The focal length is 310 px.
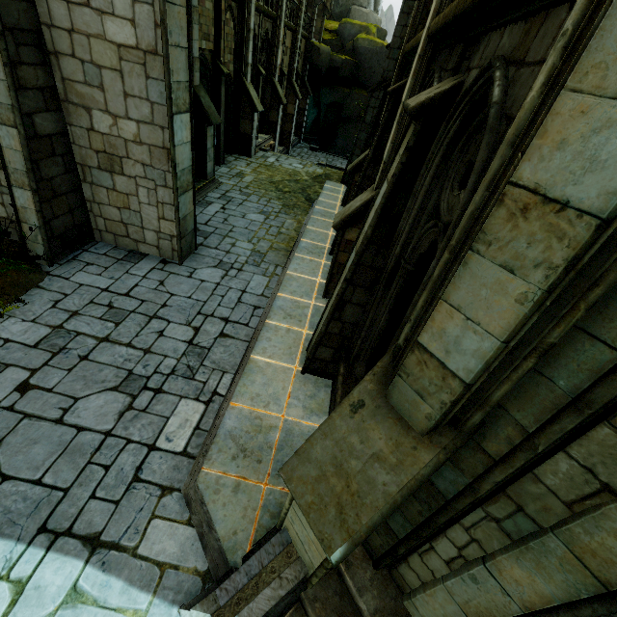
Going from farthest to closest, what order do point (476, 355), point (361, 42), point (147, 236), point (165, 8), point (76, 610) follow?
point (361, 42)
point (147, 236)
point (165, 8)
point (76, 610)
point (476, 355)

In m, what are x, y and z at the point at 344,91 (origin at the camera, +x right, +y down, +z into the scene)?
(3.96, -23.83, 33.81)

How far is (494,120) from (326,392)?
15.8 ft

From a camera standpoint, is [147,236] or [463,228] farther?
[147,236]

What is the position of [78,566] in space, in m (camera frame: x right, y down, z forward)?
(-2.67, 2.99, 3.58)

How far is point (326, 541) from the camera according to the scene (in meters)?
2.26

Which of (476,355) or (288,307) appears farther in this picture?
(288,307)

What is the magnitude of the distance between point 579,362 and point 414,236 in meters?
2.56

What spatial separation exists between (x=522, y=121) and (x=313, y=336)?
5.13 meters

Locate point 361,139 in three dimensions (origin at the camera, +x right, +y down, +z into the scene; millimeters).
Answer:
(2537, -8171, 14898)

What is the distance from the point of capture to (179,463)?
4.66 metres

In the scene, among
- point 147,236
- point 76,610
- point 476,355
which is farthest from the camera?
point 147,236

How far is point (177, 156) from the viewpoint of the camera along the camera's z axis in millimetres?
7012

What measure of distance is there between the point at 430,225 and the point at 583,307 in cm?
211

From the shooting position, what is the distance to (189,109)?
22.9ft

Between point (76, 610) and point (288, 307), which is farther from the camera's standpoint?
point (288, 307)

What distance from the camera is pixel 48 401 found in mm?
4965

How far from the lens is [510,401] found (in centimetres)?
186

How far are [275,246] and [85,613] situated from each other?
8982 mm

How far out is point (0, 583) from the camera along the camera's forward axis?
3369 millimetres

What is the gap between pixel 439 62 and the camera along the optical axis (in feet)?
14.7

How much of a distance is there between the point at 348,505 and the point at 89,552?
3.58 metres

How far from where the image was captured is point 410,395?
2.12 metres
